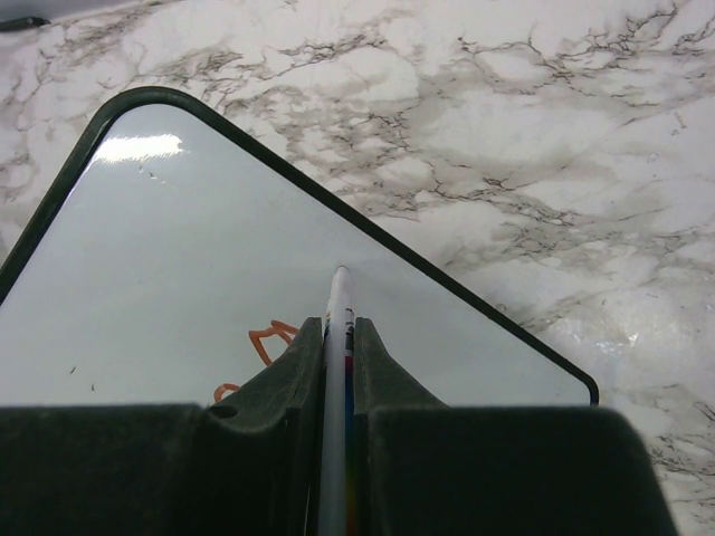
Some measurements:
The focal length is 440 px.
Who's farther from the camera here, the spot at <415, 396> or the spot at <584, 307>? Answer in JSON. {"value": "spot at <584, 307>"}
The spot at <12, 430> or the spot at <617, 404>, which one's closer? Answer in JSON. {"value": "spot at <12, 430>"}
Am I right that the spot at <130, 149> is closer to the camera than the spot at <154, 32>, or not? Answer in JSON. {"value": true}
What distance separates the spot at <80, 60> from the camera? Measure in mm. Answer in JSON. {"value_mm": 489}
